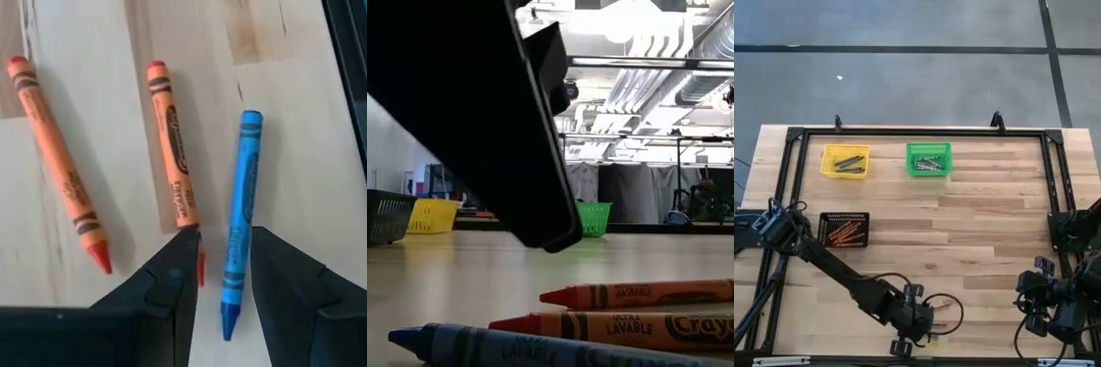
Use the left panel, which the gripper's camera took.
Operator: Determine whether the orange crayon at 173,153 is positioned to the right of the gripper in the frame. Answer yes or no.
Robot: No.
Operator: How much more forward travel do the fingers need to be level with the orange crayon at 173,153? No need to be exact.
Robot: 3cm.
